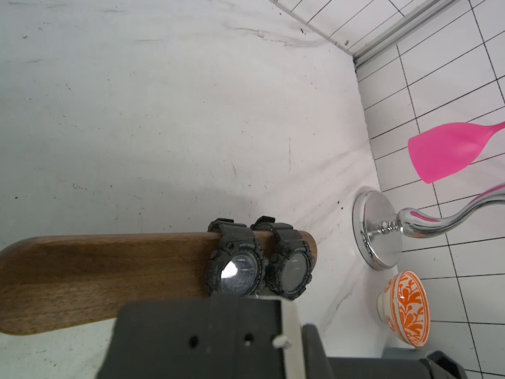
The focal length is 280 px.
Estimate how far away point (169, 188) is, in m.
0.302
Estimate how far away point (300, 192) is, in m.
0.451
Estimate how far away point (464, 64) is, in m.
0.594
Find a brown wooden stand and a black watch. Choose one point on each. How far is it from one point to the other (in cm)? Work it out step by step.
Brown wooden stand: at (56, 281), depth ≈ 16.0 cm
Black watch: at (288, 276), depth ≈ 26.1 cm
Difference in the image plane ≈ 13.4 cm
Depth difference = 26.1 − 16.0 = 10.1 cm
Total distance = √(difference in the image plane² + depth difference²) = √(13.4² + 10.1²) = 16.8 cm
